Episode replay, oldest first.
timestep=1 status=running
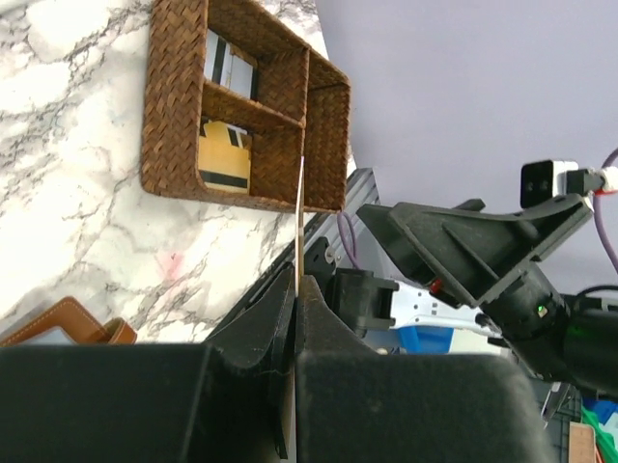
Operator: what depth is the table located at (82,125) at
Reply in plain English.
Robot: 31.1 centimetres, roughly.
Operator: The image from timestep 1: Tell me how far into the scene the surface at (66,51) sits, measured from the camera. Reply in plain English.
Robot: The camera is 29.8 centimetres from the surface at (66,51).
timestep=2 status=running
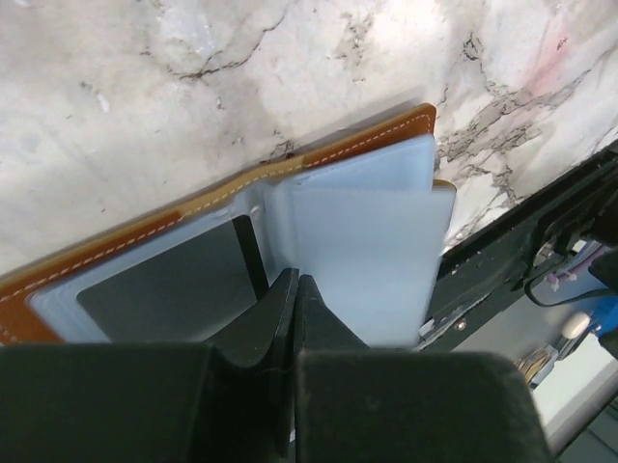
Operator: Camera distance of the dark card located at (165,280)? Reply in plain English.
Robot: It's roughly 11.6 centimetres from the lens.
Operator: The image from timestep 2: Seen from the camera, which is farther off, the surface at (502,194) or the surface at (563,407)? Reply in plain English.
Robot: My answer is the surface at (563,407).
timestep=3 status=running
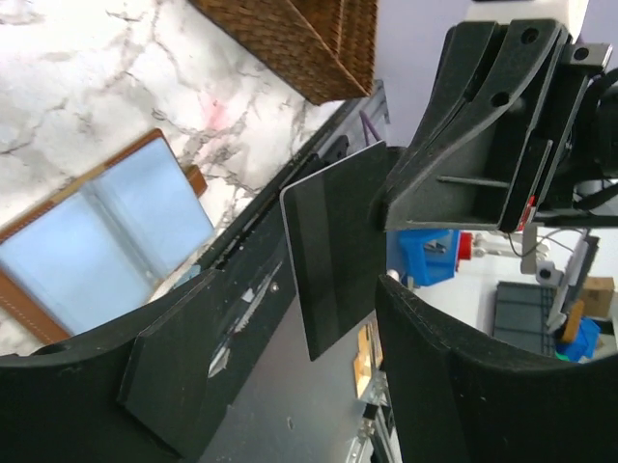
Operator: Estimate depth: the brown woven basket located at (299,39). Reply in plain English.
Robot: That's 36.3 centimetres.
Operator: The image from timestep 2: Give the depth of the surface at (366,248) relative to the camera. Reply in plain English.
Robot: About 15.2 centimetres.
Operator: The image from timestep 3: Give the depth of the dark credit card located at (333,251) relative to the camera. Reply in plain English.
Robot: That's 14.7 centimetres.
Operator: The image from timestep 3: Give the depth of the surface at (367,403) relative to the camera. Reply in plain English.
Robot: Maybe 76.0 centimetres.
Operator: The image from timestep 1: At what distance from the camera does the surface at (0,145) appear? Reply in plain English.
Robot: Around 26.7 centimetres.
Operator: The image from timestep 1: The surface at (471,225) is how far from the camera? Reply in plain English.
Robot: Maybe 24.7 centimetres.
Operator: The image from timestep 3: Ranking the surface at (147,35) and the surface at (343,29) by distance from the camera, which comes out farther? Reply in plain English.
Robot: The more distant is the surface at (343,29).
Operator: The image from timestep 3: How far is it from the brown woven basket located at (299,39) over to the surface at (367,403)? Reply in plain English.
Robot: Estimated: 67.3 centimetres.
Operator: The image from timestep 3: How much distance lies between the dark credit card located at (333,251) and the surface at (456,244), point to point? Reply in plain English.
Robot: I get 86.2 centimetres.
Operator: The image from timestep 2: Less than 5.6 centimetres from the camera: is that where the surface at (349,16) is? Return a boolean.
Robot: false
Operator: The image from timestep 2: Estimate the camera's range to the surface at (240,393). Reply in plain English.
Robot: It's 4.6 centimetres away.
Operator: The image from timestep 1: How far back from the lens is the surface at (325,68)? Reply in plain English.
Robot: The depth is 48.9 centimetres.
